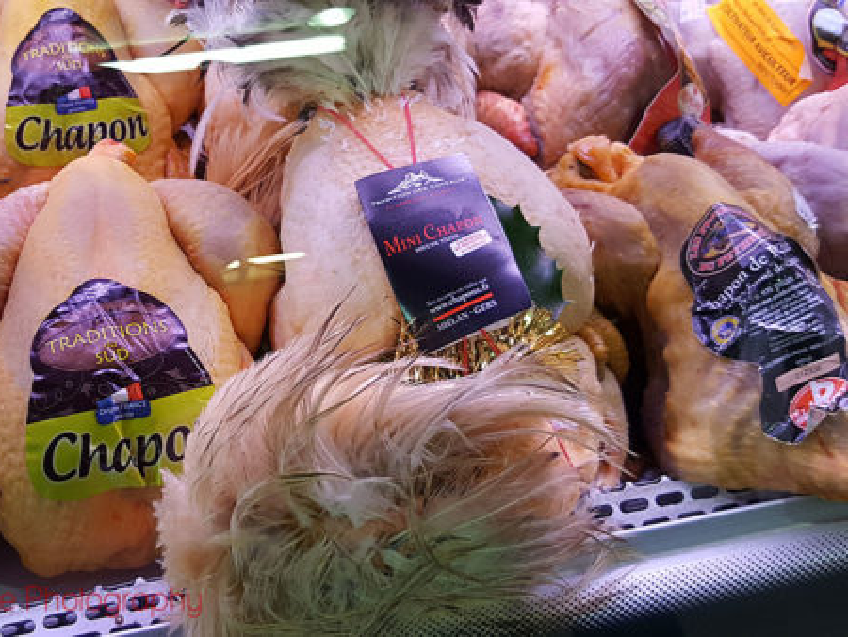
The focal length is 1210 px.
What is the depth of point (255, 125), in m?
0.999
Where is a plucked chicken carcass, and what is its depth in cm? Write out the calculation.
Pixel: (78, 291)
Edge pixels: (17, 547), (142, 178)
Apparent size = sqrt((142 - 17)**2 + (547 - 178)**2) = 390 px
Physical size ~ 29.7 cm
Distance = focal length * physical size / apparent size = 1210 * 29.7 / 390 = 92.1 cm
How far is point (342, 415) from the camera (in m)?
0.780
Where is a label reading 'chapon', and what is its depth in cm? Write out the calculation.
Pixel: (110, 392)
Edge pixels: (81, 498), (136, 291)
Apparent size = sqrt((136 - 81)**2 + (498 - 291)**2) = 214 px
Physical size ~ 15.6 cm
Distance = focal length * physical size / apparent size = 1210 * 15.6 / 214 = 88.2 cm
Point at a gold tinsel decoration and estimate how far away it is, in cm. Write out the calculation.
Pixel: (485, 345)
Edge pixels: (396, 357), (562, 326)
Apparent size = sqrt((562 - 396)**2 + (357 - 326)**2) = 169 px
Physical size ~ 12.3 cm
Distance = focal length * physical size / apparent size = 1210 * 12.3 / 169 = 88.1 cm
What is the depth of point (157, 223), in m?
0.956
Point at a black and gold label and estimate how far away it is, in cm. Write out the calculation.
Pixel: (68, 95)
Edge pixels: (51, 10), (80, 157)
Apparent size = sqrt((80 - 51)**2 + (157 - 10)**2) = 150 px
Physical size ~ 12.9 cm
Distance = focal length * physical size / apparent size = 1210 * 12.9 / 150 = 104.1 cm
